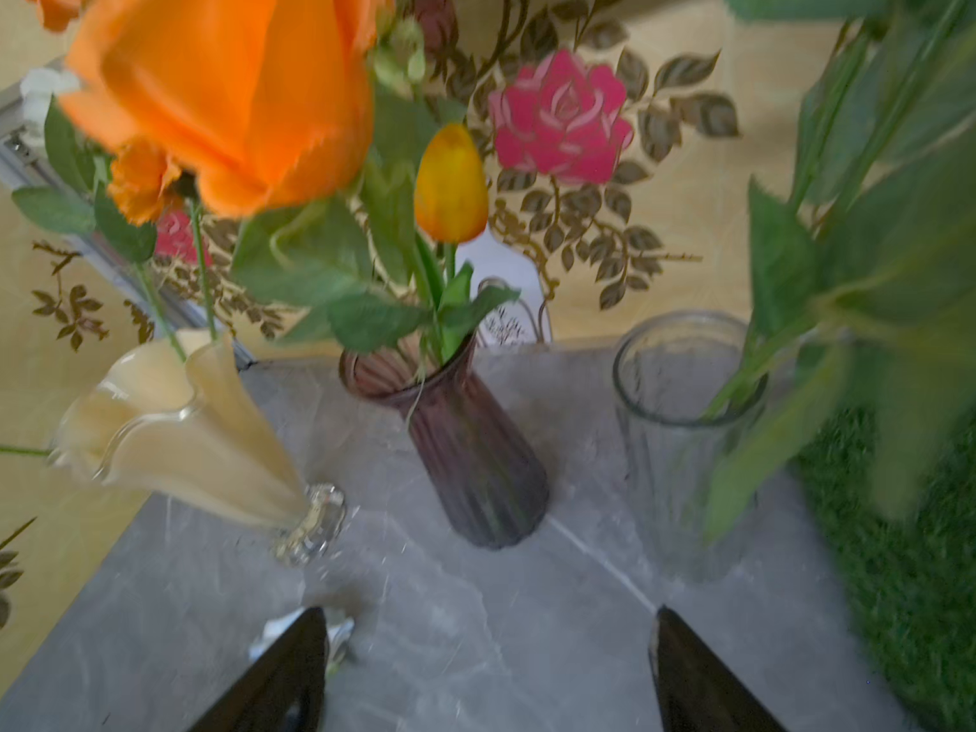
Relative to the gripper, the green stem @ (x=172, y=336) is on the left.
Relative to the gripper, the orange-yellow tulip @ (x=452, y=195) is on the left.
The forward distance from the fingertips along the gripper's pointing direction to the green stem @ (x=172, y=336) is 29 cm.
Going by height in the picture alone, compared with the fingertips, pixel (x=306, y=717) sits lower.
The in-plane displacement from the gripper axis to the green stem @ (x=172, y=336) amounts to 27 cm to the left and 4 cm down.
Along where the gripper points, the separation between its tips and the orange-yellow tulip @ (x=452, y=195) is 14 cm.
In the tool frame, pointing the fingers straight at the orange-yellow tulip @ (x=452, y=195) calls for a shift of 1 cm to the left and 7 cm up.
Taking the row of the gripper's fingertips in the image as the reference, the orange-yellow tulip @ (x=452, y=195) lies above it.
